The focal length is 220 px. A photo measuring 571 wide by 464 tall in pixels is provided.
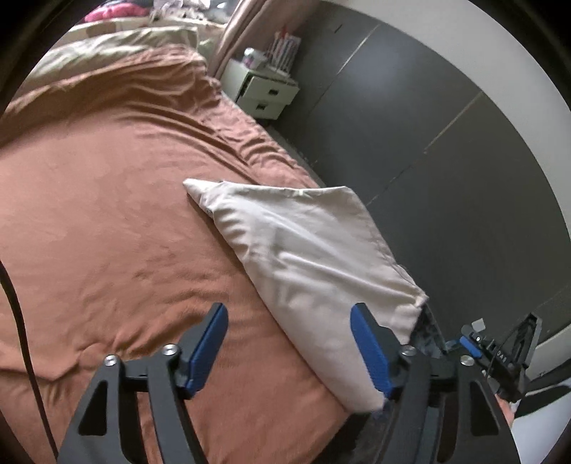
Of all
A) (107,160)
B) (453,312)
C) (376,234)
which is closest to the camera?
(107,160)

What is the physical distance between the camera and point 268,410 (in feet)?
0.72

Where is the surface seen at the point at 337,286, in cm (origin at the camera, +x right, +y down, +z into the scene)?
(7.8, 5.8, 32.3)

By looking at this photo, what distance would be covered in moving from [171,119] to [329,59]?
1222 mm

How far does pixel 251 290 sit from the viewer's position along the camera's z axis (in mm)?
301

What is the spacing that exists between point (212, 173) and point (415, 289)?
48.3cm

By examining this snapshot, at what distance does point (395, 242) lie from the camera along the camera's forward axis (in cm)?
122.1

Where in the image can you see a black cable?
(21, 343)

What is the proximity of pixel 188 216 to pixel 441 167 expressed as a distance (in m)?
1.17

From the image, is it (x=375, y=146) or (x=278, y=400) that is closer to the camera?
(x=278, y=400)

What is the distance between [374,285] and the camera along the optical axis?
14.36 inches

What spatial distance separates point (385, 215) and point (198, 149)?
1120 mm

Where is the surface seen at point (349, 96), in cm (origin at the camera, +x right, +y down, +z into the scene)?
(38.1, -90.4, 105.9)

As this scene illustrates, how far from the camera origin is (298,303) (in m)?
0.28

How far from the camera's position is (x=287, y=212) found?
37.0cm

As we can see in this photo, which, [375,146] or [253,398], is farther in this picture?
[375,146]

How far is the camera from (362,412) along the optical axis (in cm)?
24.6

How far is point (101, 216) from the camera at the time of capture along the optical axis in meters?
0.24
